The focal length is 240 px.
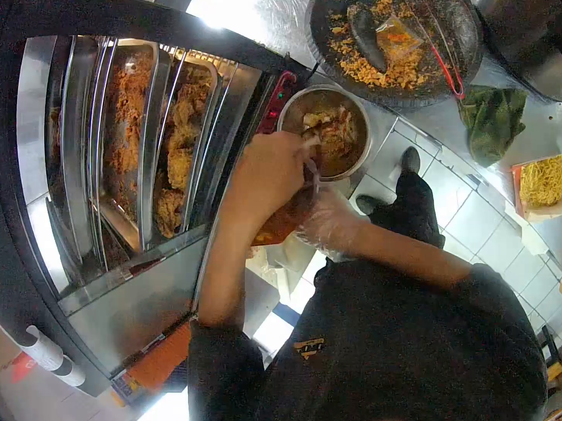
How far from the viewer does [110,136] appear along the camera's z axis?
1.329 feet

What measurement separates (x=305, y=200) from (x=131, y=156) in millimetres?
340

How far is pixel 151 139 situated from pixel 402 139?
1183 millimetres

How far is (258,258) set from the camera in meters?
0.663

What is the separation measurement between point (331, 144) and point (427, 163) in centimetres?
93.1

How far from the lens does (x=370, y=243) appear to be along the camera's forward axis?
30.8cm

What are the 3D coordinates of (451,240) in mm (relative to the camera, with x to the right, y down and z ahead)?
(986, 178, 1115)

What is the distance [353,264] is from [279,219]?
11.6 centimetres

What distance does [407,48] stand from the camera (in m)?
0.317

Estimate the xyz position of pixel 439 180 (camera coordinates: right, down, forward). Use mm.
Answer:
(841, -157, 1054)

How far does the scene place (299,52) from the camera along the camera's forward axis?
45.1 cm

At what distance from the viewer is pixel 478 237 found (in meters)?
1.032

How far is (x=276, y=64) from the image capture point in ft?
1.217

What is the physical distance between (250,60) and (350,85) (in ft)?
0.624

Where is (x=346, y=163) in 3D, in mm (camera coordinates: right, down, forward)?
(131, -96, 457)

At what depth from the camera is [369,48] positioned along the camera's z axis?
0.329m

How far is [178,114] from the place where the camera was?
1.170 ft
